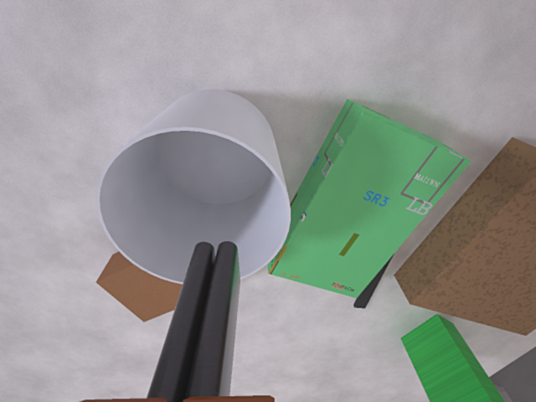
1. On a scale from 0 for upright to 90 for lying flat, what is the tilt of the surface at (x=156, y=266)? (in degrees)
around 1°
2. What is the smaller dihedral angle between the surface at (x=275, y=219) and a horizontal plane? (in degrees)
around 89°
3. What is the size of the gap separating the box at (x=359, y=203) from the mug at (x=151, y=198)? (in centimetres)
around 2.7 centimeters
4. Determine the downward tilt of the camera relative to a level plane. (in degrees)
around 58°
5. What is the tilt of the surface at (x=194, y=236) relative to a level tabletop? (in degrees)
around 89°
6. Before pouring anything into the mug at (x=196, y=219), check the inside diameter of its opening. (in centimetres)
around 9.0 centimeters
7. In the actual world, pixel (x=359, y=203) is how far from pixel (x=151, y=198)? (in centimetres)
around 14.5 centimeters
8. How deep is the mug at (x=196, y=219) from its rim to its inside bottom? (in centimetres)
around 8.3 centimeters
